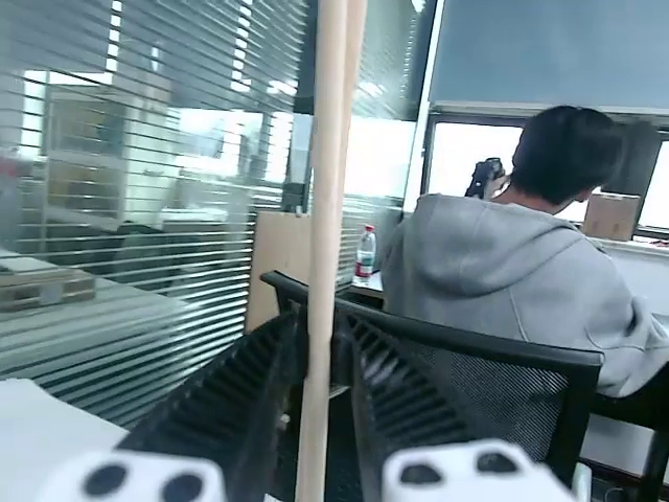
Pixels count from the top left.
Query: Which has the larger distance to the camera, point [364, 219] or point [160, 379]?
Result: Looks like point [364, 219].
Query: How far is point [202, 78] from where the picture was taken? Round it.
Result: Somewhere near 1.0 m.
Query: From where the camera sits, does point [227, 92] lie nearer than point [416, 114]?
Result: yep
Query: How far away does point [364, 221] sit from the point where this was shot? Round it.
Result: It's 1.9 m away.
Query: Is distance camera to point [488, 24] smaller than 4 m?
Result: yep
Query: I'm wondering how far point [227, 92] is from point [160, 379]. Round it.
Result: Close to 0.7 m.
